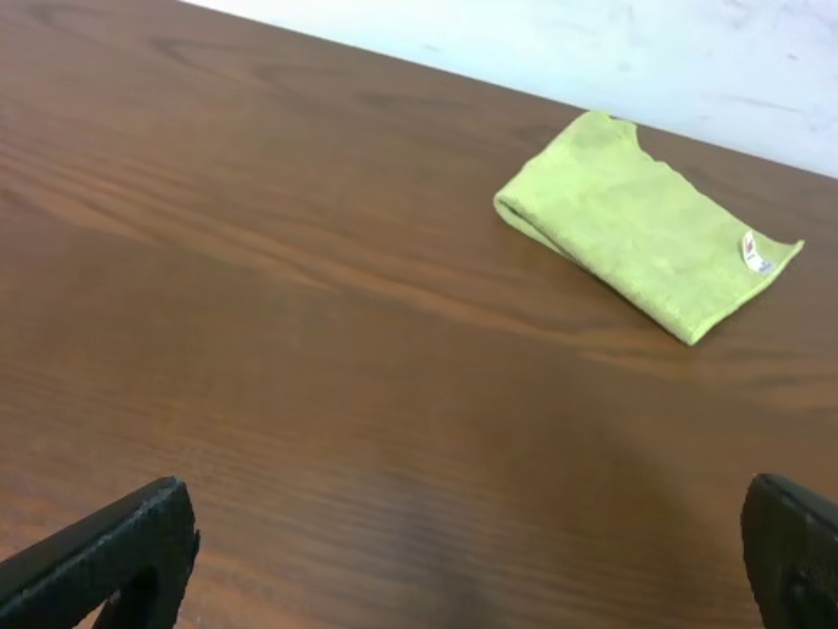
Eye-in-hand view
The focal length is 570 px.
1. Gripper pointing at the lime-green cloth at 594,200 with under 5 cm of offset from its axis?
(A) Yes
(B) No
(B)
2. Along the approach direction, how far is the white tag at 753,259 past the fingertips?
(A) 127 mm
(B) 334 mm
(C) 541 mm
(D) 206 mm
(B)
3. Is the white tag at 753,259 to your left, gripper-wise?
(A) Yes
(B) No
(B)
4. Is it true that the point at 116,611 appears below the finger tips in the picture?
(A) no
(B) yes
(B)
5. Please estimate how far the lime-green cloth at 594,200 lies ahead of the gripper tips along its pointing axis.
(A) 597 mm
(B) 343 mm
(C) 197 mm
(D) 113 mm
(B)
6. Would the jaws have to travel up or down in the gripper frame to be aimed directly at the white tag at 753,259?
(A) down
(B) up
(A)
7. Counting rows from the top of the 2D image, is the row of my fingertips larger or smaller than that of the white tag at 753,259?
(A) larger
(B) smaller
(A)
